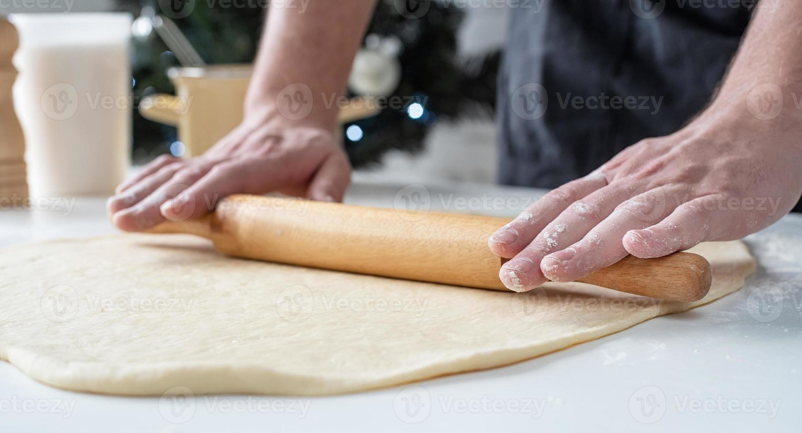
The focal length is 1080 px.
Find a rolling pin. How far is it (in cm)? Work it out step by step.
Location: (407, 247)
Endpoints: (154, 227), (707, 283)
Size in the image = sqrt((707 - 154)^2 + (283 - 227)^2) = 556 px
Actual size ≈ 35.7 cm
Depth = focal length * actual size / size in the image = 1080 * 35.7 / 556 = 69.3 cm
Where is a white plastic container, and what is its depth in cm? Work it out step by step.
Location: (74, 100)
Endpoints: (70, 13), (77, 195)
Size in the image = sqrt((77 - 70)^2 + (195 - 13)^2) = 182 px
Actual size ≈ 15.9 cm
Depth = focal length * actual size / size in the image = 1080 * 15.9 / 182 = 94.4 cm
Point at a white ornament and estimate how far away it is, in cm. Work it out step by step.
Location: (374, 73)
Endpoints: (348, 77), (400, 70)
Size in the image = sqrt((400 - 348)^2 + (77 - 70)^2) = 52 px
Actual size ≈ 6.7 cm
Depth = focal length * actual size / size in the image = 1080 * 6.7 / 52 = 139.2 cm
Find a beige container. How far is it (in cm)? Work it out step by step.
Location: (212, 105)
Endpoints: (140, 105), (377, 110)
Size in the image = sqrt((377 - 140)^2 + (110 - 105)^2) = 237 px
Actual size ≈ 21.5 cm
Depth = focal length * actual size / size in the image = 1080 * 21.5 / 237 = 98.0 cm
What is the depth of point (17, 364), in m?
0.576
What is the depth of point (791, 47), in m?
0.695
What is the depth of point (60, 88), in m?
0.937
